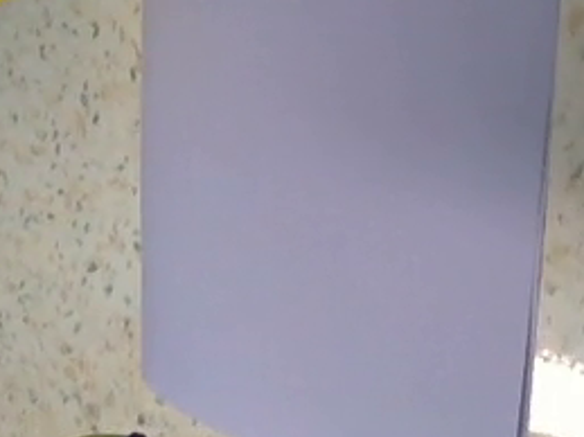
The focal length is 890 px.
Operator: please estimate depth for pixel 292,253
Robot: 18.1 centimetres.
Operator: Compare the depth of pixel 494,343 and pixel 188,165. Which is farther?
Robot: Pixel 188,165.
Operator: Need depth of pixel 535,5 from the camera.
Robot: 13.3 centimetres.
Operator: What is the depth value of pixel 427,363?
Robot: 16.0 centimetres.
